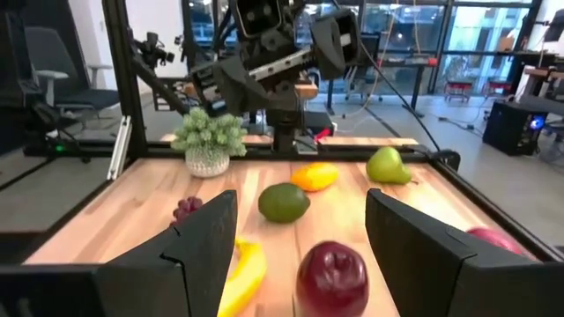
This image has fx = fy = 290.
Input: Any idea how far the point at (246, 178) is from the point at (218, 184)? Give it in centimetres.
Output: The distance is about 6.1 centimetres.
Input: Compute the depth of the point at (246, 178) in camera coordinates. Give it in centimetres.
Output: It's about 62.0 centimetres away.
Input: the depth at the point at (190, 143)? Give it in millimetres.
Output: About 557 millimetres.
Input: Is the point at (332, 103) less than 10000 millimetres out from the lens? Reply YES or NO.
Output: YES
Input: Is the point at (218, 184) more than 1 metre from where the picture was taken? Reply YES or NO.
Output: NO
